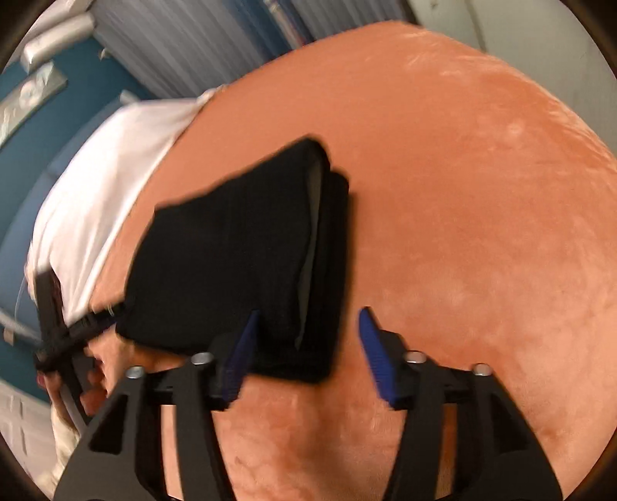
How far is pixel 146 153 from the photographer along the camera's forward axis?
800 mm

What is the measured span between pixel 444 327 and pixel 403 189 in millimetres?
129

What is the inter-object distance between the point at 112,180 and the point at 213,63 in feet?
5.239

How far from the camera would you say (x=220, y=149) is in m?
0.507

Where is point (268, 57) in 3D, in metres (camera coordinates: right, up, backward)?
(-0.314, 1.579, -1.465)

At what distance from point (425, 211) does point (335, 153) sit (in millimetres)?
148

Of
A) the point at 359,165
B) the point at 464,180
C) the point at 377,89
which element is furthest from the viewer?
the point at 377,89

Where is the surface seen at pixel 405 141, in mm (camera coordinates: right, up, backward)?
(112, 123, -234)

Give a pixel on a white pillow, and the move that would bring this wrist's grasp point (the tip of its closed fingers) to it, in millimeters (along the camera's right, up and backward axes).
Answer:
(108, 185), offset (-772, 288, -535)

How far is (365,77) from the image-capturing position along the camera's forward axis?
383mm

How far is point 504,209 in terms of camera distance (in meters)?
0.142

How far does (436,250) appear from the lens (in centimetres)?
15.8

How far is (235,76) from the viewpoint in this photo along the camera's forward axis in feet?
5.350

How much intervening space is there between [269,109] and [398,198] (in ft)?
1.516

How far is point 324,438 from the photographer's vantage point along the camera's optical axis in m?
0.126

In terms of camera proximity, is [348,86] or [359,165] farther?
[348,86]

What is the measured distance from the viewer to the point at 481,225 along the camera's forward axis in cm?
14.8

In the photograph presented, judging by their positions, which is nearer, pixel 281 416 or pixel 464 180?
pixel 281 416
